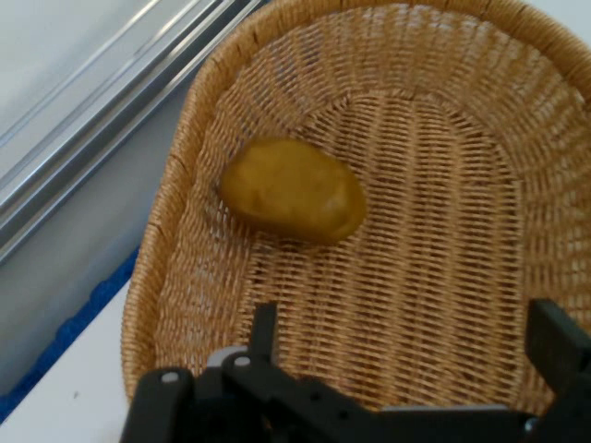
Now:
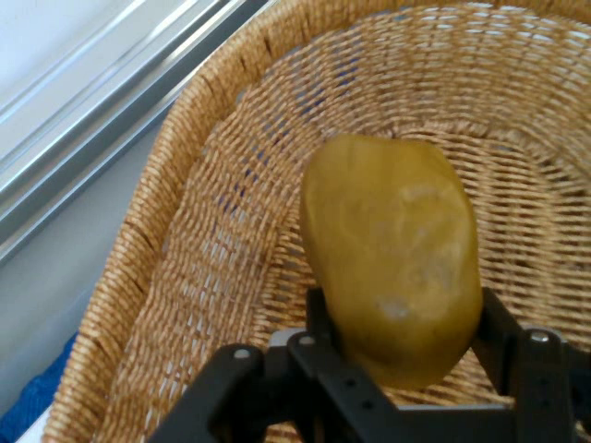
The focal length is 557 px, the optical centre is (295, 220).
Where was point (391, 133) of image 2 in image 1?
[346, 99]
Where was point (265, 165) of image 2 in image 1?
[256, 124]
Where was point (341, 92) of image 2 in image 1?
[308, 70]
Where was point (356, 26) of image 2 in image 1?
[316, 22]
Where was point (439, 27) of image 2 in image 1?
[373, 21]
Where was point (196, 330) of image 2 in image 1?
[215, 237]
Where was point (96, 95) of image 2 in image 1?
[119, 82]
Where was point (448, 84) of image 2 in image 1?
[384, 62]
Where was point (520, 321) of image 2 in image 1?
[436, 221]
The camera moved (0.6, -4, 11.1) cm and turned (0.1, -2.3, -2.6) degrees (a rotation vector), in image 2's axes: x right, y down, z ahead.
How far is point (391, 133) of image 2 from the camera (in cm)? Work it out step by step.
Match in image 1: (346, 99)
Lens distortion: small
Corrected for the turn = (346, 99) rotated by (-0.1, 2.3, 2.6) degrees = (374, 102)
Disparity in y = 102 - 133 = -31 px
Pixels from centre = 102 - 220 = -118 px
Depth = (focal length · move down - pixels from centre · move ahead) / disparity = (557 · (-4) - (-118) · 11.1) / (-31) = (-2228 - (-1309.8)) / (-31) = -918.2 / (-31) = 29.6 cm
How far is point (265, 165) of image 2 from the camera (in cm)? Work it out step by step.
Match in image 1: (256, 124)
Lens distortion: small
Corrected for the turn = (256, 124) rotated by (-0.1, 2.3, 2.6) degrees = (283, 124)
Disparity in y = 124 - 165 = -41 px
Pixels from centre = 124 - 220 = -96 px
Depth = (focal length · move down - pixels from centre · move ahead) / disparity = (557 · (-4) - (-96) · 11.1) / (-41) = (-2228 - (-1065.6)) / (-41) = -1162.4 / (-41) = 28.4 cm
